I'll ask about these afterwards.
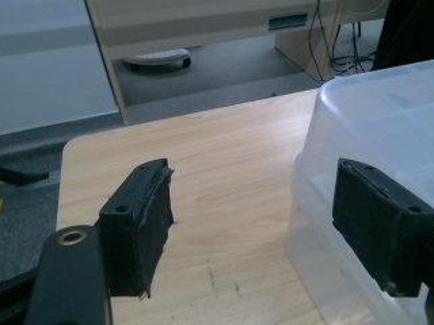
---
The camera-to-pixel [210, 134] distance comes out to 0.5 m.
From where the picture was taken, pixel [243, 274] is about 0.3 m away.
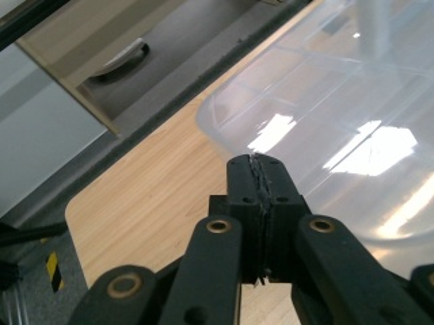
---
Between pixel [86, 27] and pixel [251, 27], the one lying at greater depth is pixel [251, 27].
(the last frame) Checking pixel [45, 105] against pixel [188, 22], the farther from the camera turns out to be pixel [188, 22].
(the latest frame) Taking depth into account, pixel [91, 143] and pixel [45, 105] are 0.3 m apart.
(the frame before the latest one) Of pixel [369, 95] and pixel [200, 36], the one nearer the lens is pixel [369, 95].
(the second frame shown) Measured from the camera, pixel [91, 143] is 1.5 m away.
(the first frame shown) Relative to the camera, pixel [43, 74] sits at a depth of 1.2 m.
